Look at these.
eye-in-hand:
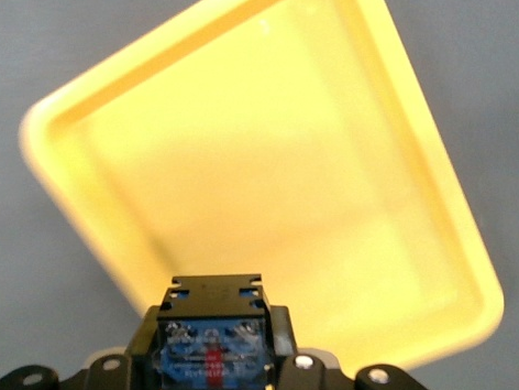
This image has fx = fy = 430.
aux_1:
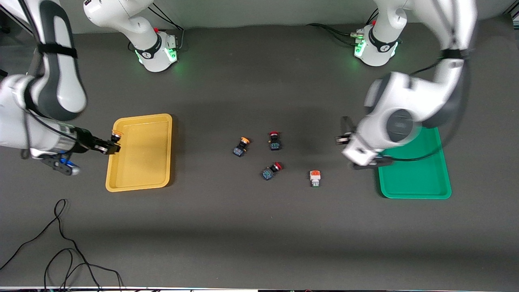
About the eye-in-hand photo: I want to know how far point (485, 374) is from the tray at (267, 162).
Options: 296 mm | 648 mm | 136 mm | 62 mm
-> 296 mm
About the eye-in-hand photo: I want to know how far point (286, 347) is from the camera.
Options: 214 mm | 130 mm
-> 130 mm
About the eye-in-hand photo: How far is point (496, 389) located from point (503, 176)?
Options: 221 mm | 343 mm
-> 221 mm
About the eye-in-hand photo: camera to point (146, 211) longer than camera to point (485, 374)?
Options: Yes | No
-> No
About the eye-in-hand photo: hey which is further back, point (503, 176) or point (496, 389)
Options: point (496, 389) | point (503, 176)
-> point (496, 389)
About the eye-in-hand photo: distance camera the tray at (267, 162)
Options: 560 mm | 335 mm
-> 335 mm
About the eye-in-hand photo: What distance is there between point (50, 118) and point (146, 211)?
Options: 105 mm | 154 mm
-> 105 mm
